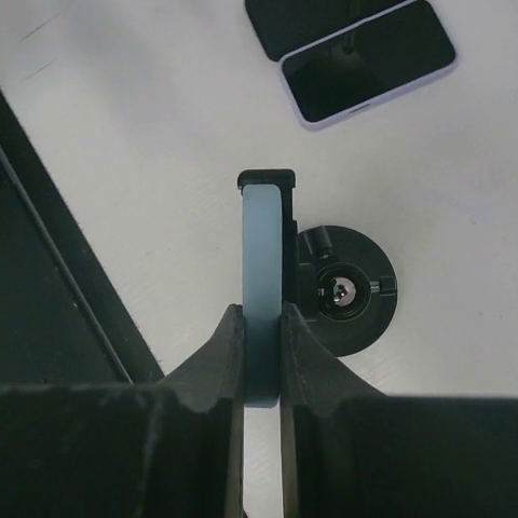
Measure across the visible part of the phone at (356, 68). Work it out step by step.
Real size: about 14.7 cm
Edges: (290, 97), (444, 30)
Size in pixels = sqrt((444 - 290)^2 + (97 - 30)^2) = 168 px
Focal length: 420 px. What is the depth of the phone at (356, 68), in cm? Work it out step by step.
Depth = focal length * real size / size in pixels = 420 * 14.7 / 168 = 36.8 cm
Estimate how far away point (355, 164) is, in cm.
37.6
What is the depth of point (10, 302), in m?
0.397
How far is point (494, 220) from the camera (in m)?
0.358
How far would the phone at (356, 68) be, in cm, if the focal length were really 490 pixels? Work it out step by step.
Depth = focal length * real size / size in pixels = 490 * 14.7 / 168 = 42.9 cm
